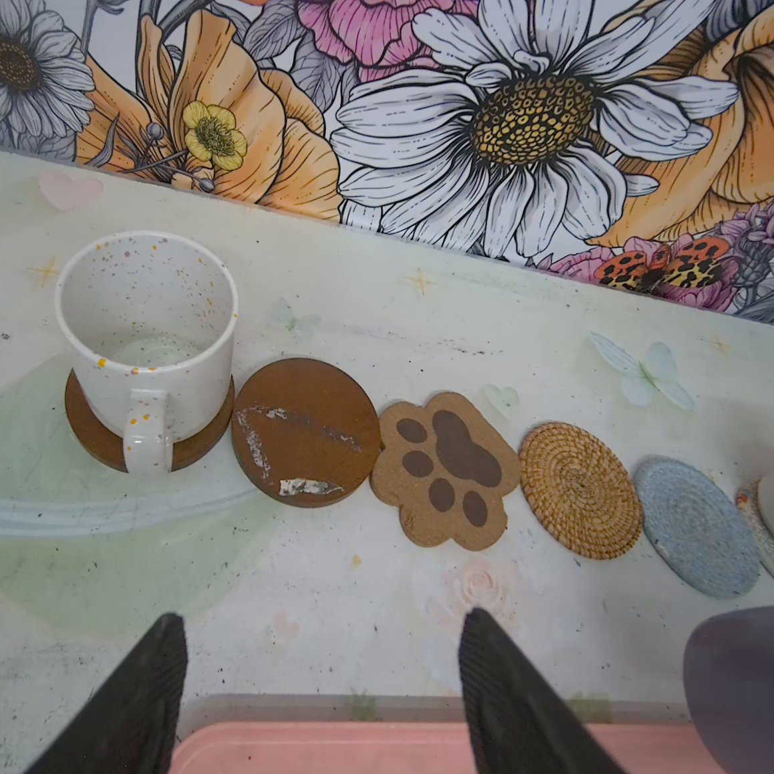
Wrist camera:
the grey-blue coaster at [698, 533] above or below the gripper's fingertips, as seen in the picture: above
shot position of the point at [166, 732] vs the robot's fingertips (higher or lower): lower
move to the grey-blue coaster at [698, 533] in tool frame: right 12.2 inches; down 7.0 inches; forward 8.3 inches
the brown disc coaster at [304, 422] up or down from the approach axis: down
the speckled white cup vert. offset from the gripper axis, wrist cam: up 0.4 inches
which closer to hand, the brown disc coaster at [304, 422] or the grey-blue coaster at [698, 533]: the brown disc coaster
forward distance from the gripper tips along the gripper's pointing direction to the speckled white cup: 8.4 inches
